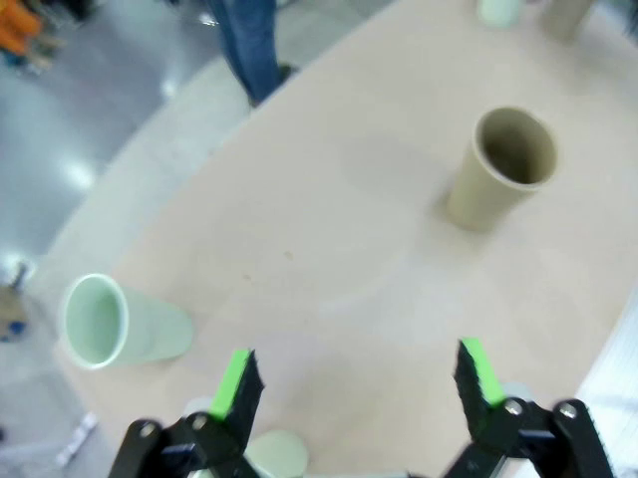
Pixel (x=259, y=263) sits 0.4 m from the camera.
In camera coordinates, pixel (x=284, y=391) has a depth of 0.4 m.
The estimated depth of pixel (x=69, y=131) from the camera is 1.8 m.
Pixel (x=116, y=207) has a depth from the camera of 1.6 m.
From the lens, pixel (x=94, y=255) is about 1.5 m away.
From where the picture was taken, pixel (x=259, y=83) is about 1.3 m away.
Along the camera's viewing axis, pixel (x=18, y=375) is 1.4 m out.
